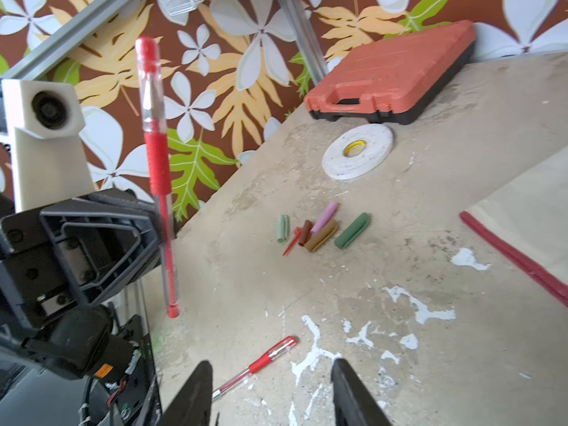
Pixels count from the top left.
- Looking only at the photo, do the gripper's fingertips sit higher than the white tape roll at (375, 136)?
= no
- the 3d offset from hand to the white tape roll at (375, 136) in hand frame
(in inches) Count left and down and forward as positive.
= (-7.3, -0.5, 15.6)
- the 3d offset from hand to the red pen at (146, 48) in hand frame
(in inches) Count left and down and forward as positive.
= (1.9, -3.9, 2.7)
